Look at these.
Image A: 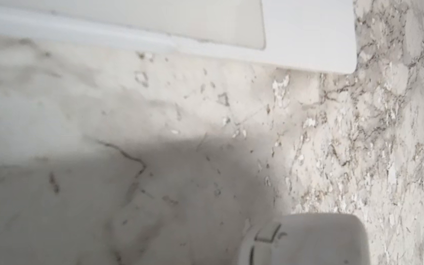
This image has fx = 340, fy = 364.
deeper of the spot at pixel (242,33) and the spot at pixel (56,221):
the spot at pixel (242,33)
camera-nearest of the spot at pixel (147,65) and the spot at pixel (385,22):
the spot at pixel (147,65)
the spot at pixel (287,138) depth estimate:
149 millimeters
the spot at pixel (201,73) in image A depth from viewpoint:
115 millimeters
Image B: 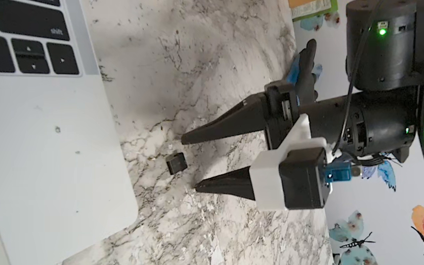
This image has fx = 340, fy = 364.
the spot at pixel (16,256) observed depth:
178 millimeters
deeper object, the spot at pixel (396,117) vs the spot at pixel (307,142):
the spot at pixel (396,117)
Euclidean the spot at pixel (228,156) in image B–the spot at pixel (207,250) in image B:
108 millimeters
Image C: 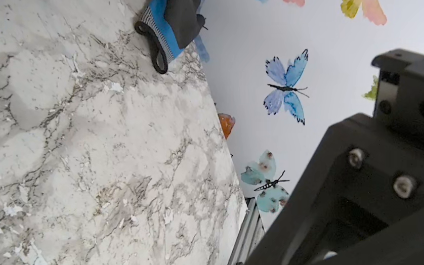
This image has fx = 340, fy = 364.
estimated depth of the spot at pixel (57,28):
351 millimeters
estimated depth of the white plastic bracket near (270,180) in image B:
196 millimeters
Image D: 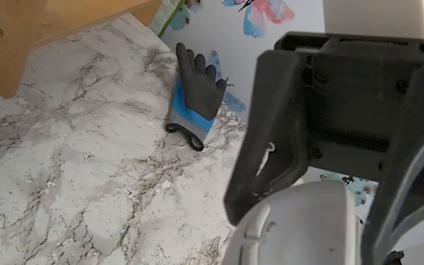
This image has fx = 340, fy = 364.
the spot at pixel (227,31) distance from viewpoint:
754 millimeters
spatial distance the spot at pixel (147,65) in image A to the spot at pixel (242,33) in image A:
34 millimeters
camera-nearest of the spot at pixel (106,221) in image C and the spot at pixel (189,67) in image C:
the spot at pixel (106,221) in image C
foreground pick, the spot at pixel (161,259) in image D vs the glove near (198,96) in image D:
the spot at pixel (161,259) in image D
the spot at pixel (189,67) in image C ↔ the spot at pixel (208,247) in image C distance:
286 millimeters
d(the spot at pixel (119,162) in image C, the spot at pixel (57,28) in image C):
128 millimeters
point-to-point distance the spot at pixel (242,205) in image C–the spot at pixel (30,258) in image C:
497 millimeters
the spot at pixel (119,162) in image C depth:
382 millimeters
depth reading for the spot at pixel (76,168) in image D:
434 millimeters
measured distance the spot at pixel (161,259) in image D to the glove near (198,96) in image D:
301 millimeters
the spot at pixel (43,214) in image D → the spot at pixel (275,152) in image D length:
304 millimeters
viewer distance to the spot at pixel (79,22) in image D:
486 millimeters
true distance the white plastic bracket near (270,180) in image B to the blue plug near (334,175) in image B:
41 millimeters
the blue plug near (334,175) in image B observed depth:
197 millimeters
